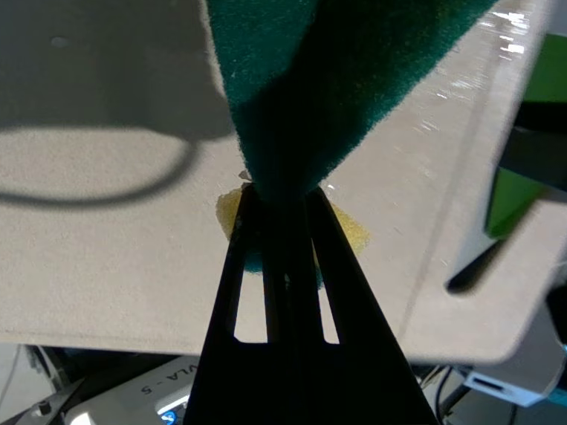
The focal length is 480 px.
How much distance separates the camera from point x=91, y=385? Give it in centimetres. 46.4 centimetres
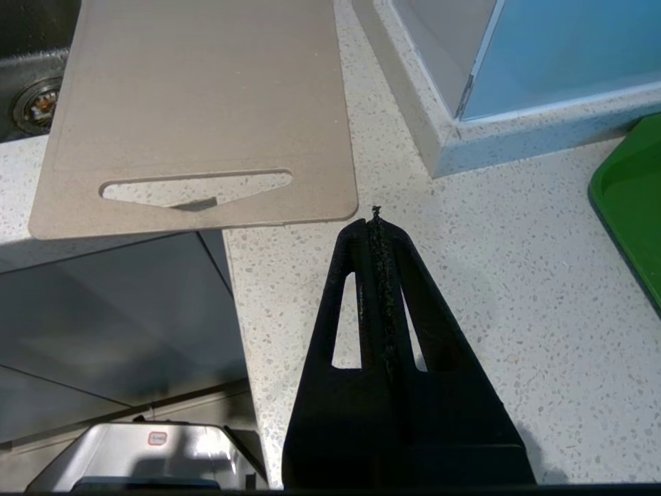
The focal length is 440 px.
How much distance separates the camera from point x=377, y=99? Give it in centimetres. 39.4 centimetres
